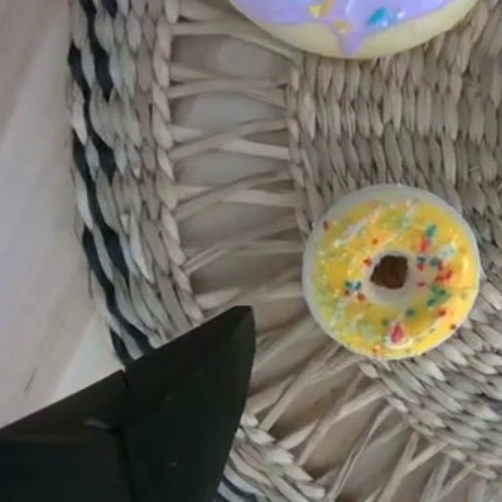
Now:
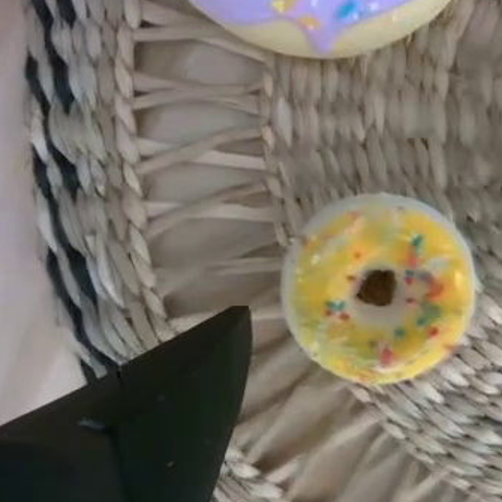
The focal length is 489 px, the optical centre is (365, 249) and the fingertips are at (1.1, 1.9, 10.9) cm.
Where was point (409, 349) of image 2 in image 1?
[419, 328]
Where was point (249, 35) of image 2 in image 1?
[284, 35]
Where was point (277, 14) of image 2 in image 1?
[313, 18]
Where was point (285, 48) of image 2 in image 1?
[316, 48]
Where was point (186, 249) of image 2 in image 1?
[213, 230]
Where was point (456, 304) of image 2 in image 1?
[462, 289]
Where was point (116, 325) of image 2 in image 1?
[146, 300]
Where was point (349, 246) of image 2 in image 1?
[368, 232]
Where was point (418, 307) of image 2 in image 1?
[428, 290]
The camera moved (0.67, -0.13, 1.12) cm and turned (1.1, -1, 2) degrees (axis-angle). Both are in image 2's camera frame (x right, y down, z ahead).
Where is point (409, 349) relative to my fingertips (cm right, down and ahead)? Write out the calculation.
Same point in image 1: (419, 328)
Lens distortion: small
Corrected for the turn = (419, 328) rotated by (-1.1, 1, -2) degrees = (431, 336)
Shift in x = 431 - 409 = 22 px
Pixels from centre = 431 - 365 = 66 px
Depth = (focal length · move right - pixels from centre · move ahead) / shift = (489 · 0.67 - 66 · 1.12) / 22 = (327.63 - 73.92) / 22 = 253.71 / 22 = 11.5 cm
Right of the camera = (x - centre x) · depth / focal length = (409 - 365) · 11.5 / 489 = 1.0 cm
Down from the camera = (y - centre y) · depth / focal length = (349 - 249) · 11.5 / 489 = 2.4 cm
Offset = (right, down, depth) - fingertips = (1.0, 2.4, 11.5) - (1.1, 1.9, 10.9) = (-0.1, 0.5, 0.6) cm
Between the fingers? yes
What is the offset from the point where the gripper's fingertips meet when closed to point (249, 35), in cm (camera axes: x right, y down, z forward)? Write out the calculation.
Same point in image 1: (284, 35)
Lens distortion: small
Corrected for the turn = (284, 35) rotated by (-1.1, 1, -2) degrees = (286, 49)
Shift in x = 286 - 249 = 37 px
Pixels from centre = 286 - 365 = -79 px
Depth = (focal length · move right - pixels from centre · move ahead) / shift = (489 · 0.67 - (-79) · 1.12) / 37 = (327.63 - (-88.48)) / 37 = 416.11 / 37 = 11.2 cm
Right of the camera = (x - centre x) · depth / focal length = (249 - 365) · 11.2 / 489 = -2.7 cm
Down from the camera = (y - centre y) · depth / focal length = (35 - 249) · 11.2 / 489 = -4.9 cm
Offset = (right, down, depth) - fingertips = (-2.7, -4.9, 11.2) - (1.1, 1.9, 10.9) = (-3.8, -6.8, 0.3) cm
Between the fingers? no
